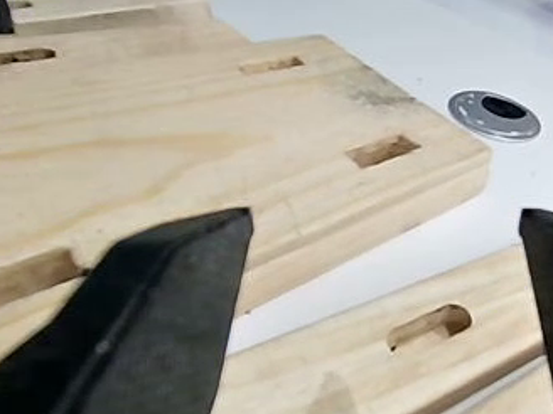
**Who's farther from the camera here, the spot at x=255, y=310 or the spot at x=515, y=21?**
spot at x=515, y=21

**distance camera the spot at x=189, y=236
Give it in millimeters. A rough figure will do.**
83

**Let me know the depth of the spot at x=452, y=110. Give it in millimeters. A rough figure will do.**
292

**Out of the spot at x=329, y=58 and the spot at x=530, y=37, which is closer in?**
spot at x=329, y=58

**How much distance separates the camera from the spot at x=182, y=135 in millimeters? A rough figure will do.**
210

